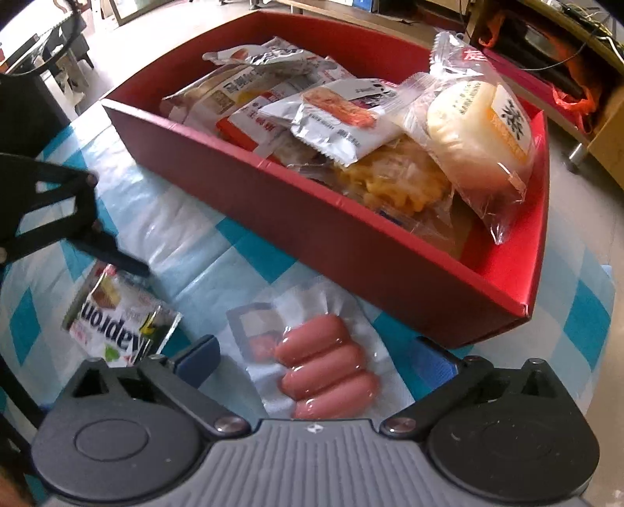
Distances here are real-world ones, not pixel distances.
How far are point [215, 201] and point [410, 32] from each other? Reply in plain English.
The distance is about 0.837 m.
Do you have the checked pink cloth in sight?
No.
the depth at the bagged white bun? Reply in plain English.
Its depth is about 0.101 m.
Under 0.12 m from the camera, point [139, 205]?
No.
